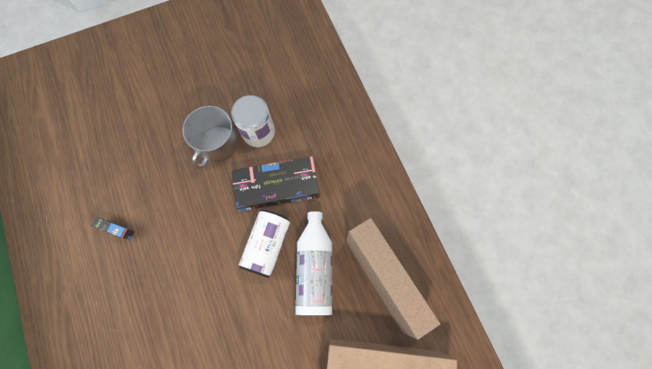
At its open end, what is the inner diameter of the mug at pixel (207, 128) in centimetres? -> Roughly 9.6 cm.
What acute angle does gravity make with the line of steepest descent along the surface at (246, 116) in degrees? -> Roughly 90 degrees.
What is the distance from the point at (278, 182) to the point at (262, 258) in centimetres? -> Roughly 16.3 cm.
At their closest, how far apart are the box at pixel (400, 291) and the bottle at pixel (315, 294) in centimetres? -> Roughly 3.0 cm.
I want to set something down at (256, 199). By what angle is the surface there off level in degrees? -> Roughly 1 degree.
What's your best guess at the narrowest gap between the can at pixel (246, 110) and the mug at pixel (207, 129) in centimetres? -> Roughly 0.5 cm.
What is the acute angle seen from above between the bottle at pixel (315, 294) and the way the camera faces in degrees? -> Roughly 3 degrees.
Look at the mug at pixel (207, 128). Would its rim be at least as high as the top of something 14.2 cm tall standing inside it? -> Nope.
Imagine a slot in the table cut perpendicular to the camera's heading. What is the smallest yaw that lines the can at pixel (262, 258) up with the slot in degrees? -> Roughly 72 degrees.
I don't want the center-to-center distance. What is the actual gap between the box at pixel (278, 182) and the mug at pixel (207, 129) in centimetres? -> Roughly 3.5 cm.
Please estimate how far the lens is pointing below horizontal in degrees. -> Roughly 74 degrees.
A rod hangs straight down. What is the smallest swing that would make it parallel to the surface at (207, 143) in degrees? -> Roughly 90 degrees.
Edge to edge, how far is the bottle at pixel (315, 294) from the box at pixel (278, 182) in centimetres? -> Roughly 3.7 cm.
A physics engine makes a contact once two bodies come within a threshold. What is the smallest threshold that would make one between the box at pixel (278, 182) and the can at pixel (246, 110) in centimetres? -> Roughly 5.3 cm.
